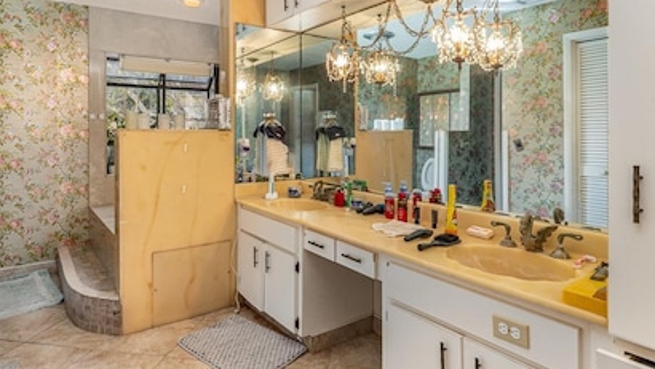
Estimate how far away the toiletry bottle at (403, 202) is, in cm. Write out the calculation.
Opposite edges: (403, 182), (402, 221)
Real size ≈ 22.6 cm
Apparent size = √((403 - 402)² + (221 - 182)²) = 39 px
Focal length ≈ 410 px
Distance = focal length · real size / apparent size = 410 · 22.6 / 39 = 237.6 cm
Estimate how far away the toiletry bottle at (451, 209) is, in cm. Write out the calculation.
Opposite edges: (451, 183), (451, 234)
Real size ≈ 26.0 cm
Apparent size = 234 - 183 = 51 px
Distance = focal length · real size / apparent size = 410 · 26.0 / 51 = 209.0 cm
